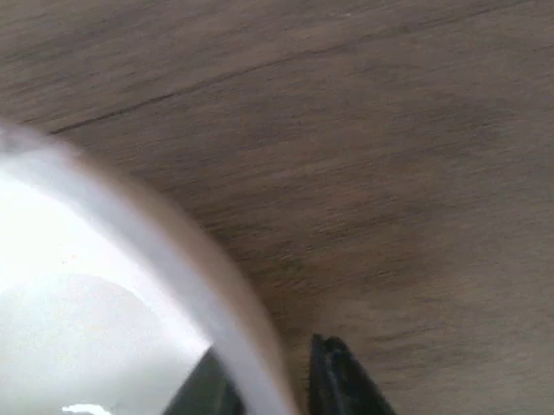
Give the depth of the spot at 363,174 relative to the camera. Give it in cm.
about 11.7cm

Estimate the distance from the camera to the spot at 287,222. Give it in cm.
about 12.0cm

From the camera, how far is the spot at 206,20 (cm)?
about 12.0cm

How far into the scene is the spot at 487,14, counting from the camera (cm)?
about 11.1cm

